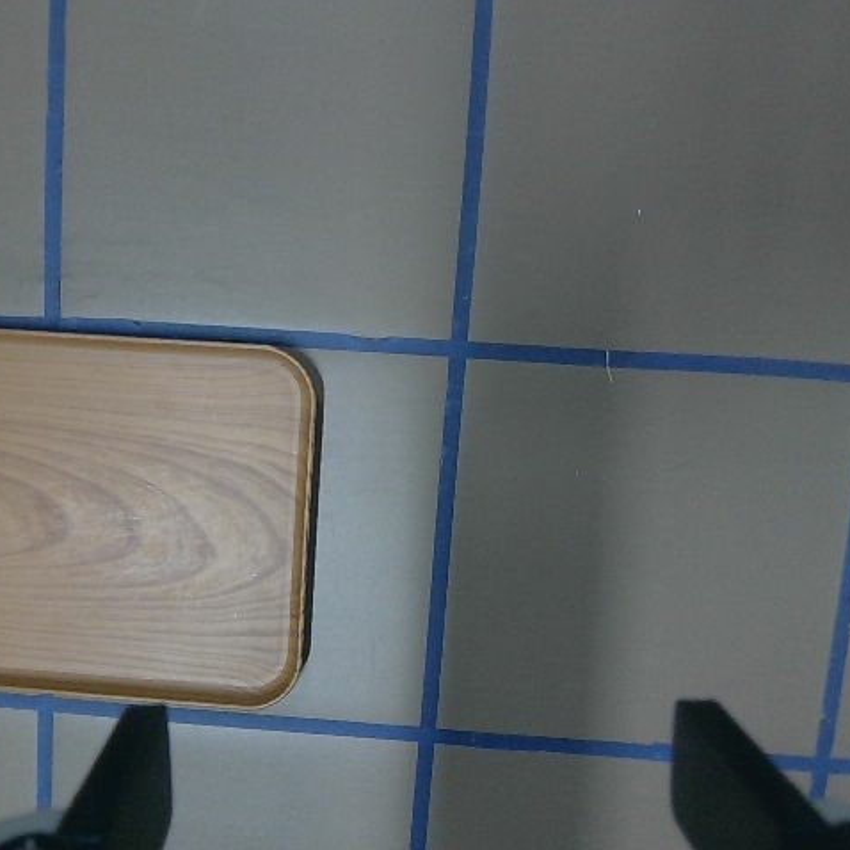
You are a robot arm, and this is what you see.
### From the tips of the fingers, how far forward along the approach axis is the tray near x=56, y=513?
about 34.6cm

### Is the tray on the gripper's right or left side?
left

